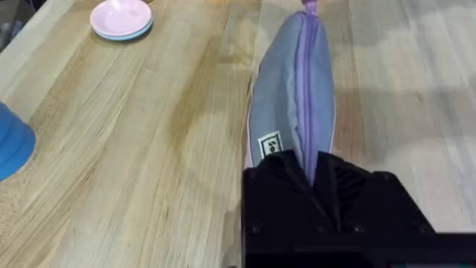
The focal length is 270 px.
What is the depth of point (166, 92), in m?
0.32
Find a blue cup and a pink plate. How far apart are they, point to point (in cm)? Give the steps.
Blue cup: pixel (17, 134), depth ≈ 25.6 cm
Pink plate: pixel (121, 17), depth ≈ 37.4 cm
Difference in the image plane ≈ 16.9 cm
Depth difference = 37.4 - 25.6 = 11.8 cm
Distance = sqrt(difference in the image plane^2 + depth difference^2) = sqrt(16.9^2 + 11.8^2) = 20.6 cm
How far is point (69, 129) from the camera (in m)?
0.29
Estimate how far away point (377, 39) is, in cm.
39.0
